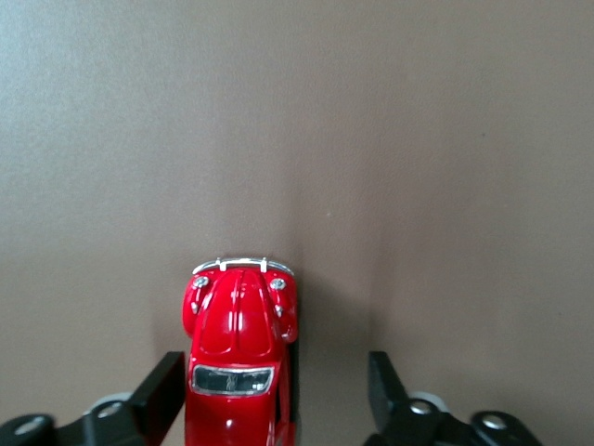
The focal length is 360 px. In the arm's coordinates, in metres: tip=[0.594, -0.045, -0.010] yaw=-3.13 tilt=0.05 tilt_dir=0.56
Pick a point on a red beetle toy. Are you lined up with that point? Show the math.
Red beetle toy: pixel (239, 367)
Going straight down, the gripper lands at: (277, 363)
Gap right in the picture ≈ -0.009 m
Gap up in the picture ≈ 0.015 m
Picture right, in the arm's axes = (cos(yaw), sin(yaw)) = (cos(-3.13), sin(-3.13)) = (-1.000, -0.012)
Picture up, in the arm's axes = (-sin(yaw), cos(yaw)) = (0.012, -1.000)
Move = gap right · picture right + gap up · picture up = -0.009 · (-1.000, -0.012) + 0.015 · (0.012, -1.000) = (0.009, -0.015) m
Target = tip + move = (0.594, -0.045) + (0.009, -0.015) = (0.603, -0.060) m
Length of the move = √(0.009² + (-0.015)²) = 0.017 m
Lined up (within 0.02 m)? 0.017 < 0.02, so yes
